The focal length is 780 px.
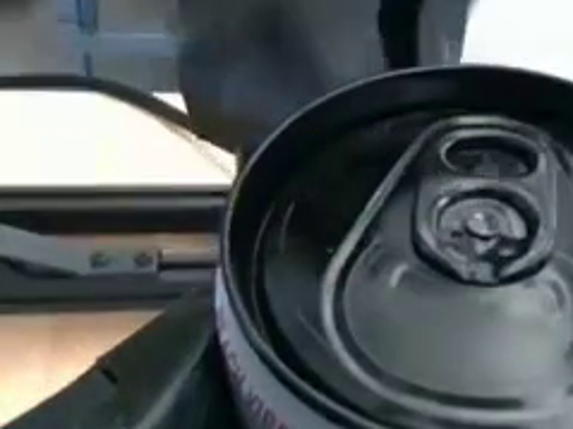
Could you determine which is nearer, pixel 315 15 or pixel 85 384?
pixel 85 384

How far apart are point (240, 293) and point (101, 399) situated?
0.017m

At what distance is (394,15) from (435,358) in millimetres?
112

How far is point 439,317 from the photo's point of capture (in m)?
0.078

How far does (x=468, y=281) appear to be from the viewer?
7.9cm

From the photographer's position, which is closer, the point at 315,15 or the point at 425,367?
the point at 425,367

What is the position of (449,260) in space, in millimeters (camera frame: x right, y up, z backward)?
(17, -5, -80)

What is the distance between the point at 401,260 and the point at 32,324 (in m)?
0.362

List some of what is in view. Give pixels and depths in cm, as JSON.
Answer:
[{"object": "silver-grey soda can", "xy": [475, 303], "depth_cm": 7.8}]

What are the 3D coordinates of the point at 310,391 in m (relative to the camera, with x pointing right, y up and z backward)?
(0.002, -0.016, -0.073)

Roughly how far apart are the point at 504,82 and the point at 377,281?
3.0 cm

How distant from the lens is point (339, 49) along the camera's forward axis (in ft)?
0.546

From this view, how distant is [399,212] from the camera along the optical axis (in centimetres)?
8.6

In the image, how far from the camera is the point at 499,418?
71 millimetres

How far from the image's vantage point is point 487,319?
0.252 feet

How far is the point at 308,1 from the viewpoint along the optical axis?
16.1 cm

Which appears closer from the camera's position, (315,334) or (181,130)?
(315,334)

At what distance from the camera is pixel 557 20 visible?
248.6 cm
